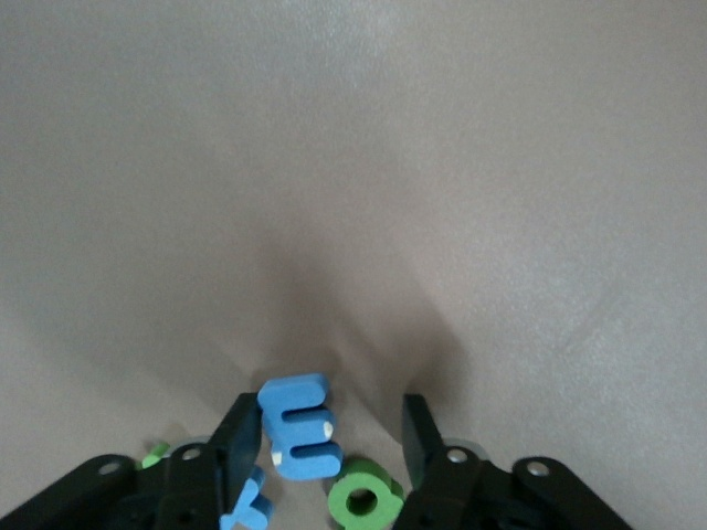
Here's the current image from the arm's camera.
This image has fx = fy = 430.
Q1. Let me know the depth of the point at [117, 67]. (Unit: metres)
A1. 0.139 m

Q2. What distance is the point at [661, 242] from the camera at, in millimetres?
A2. 135 mm

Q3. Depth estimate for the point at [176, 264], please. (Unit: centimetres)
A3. 14.9 cm

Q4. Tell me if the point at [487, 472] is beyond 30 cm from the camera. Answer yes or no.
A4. no

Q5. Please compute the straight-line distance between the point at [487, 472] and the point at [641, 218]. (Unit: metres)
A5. 0.091 m

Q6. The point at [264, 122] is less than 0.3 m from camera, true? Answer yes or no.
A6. yes

